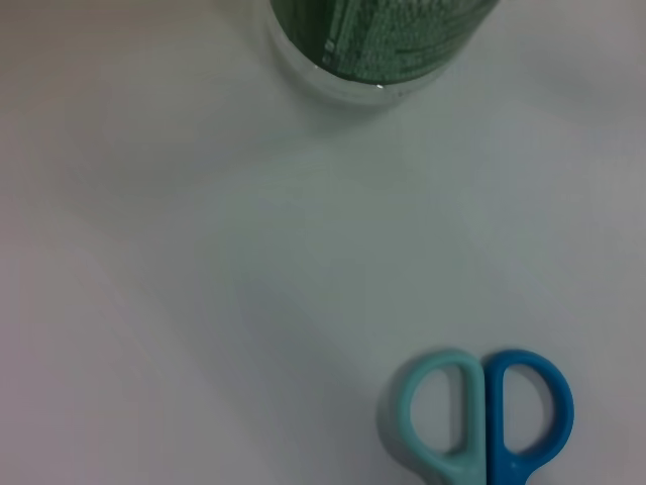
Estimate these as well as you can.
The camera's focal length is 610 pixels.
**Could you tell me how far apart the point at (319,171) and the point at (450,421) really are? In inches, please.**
3.4

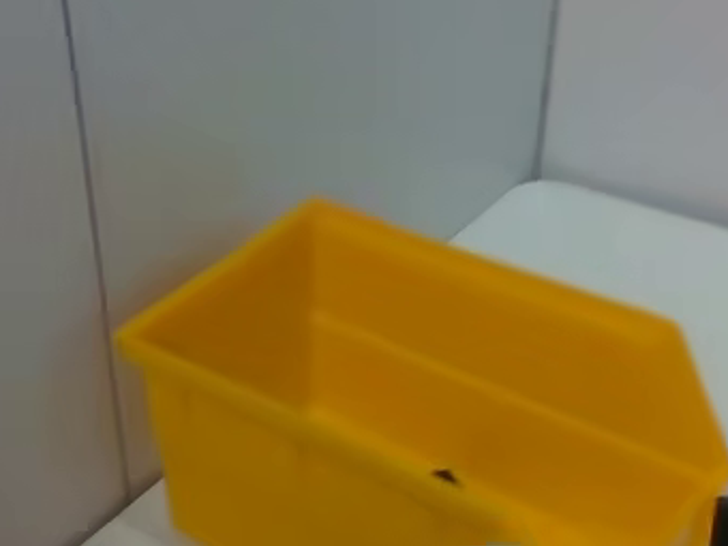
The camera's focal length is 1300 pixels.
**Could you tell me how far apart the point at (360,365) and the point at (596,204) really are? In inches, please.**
11.4

